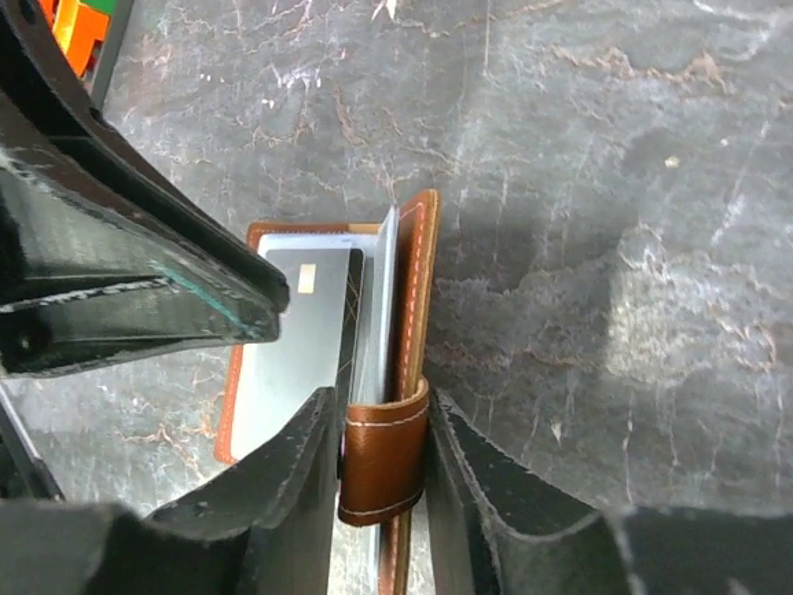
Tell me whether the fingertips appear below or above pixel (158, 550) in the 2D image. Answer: above
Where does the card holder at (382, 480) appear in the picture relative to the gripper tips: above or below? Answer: below
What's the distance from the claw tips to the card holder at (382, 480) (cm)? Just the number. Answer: 3.1
